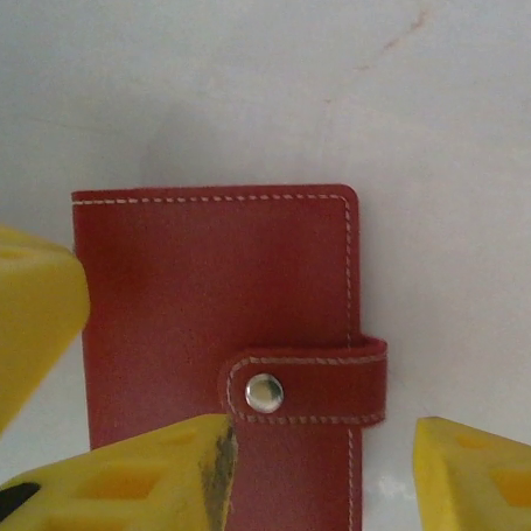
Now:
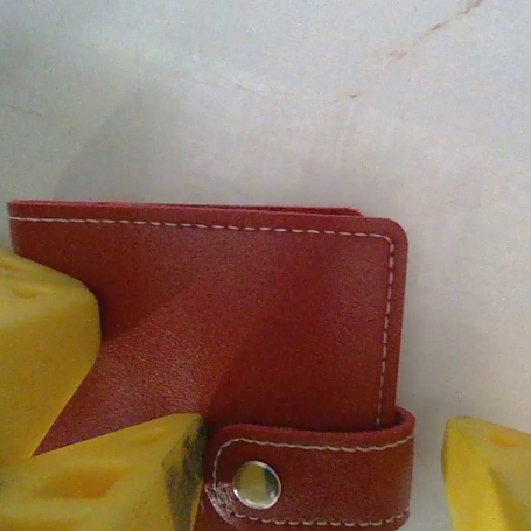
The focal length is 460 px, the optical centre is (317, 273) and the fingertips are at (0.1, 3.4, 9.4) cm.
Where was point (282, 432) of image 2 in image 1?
[280, 350]
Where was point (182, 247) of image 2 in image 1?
[197, 217]
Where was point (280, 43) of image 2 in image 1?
[273, 66]
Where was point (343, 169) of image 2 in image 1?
[325, 157]
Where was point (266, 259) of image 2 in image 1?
[257, 221]
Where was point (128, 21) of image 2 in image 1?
[164, 54]
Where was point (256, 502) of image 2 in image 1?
[263, 407]
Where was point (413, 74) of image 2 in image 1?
[374, 82]
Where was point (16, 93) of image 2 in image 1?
[88, 115]
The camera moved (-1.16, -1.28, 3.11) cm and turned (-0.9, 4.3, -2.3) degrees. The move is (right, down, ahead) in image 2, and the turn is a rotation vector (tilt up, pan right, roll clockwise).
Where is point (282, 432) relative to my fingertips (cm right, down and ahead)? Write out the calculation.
In image 1: (280, 350)
Lens distortion: small
Without the rotation = (280, 350) rotated by (0.9, -4.3, 2.3) degrees = (242, 341)
Disparity in y = 341 - 432 = -91 px
Pixels from centre = 341 - 273 = 68 px
Depth = (focal length * move down - pixels from centre * move ahead) / disparity = (460 * (-1.28) - 68 * 3.11) / (-91) = (-588.8 - 211.48) / (-91) = -800.28 / (-91) = 8.8 cm
Right of the camera = (x - centre x) * depth / focal length = (282 - 317) * 8.8 / 460 = -0.7 cm
Down from the camera = (y - centre y) * depth / focal length = (432 - 273) * 8.8 / 460 = 3.0 cm
From the fingertips = (right, down, depth) - fingertips = (-0.7, 3.0, 8.8) - (0.1, 3.4, 9.4) = (-0.8, -0.4, -0.6) cm
If I closed now, would that point be between the fingertips? yes
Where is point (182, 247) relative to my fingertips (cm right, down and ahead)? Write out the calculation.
In image 1: (197, 217)
Lens distortion: small
Without the rotation = (197, 217) rotated by (0.9, -4.3, 2.3) degrees = (162, 203)
Disparity in y = 203 - 247 = -44 px
Pixels from centre = 203 - 273 = -70 px
Depth = (focal length * move down - pixels from centre * move ahead) / disparity = (460 * (-1.28) - (-70) * 3.11) / (-44) = (-588.8 - (-217.7)) / (-44) = -371.1 / (-44) = 8.4 cm
Right of the camera = (x - centre x) * depth / focal length = (182 - 317) * 8.4 / 460 = -2.5 cm
Down from the camera = (y - centre y) * depth / focal length = (247 - 273) * 8.4 / 460 = -0.5 cm
From the fingertips = (right, down, depth) - fingertips = (-2.5, -0.5, 8.4) - (0.1, 3.4, 9.4) = (-2.6, -3.9, -1.0) cm
If I closed now, would that point be between the fingertips? no
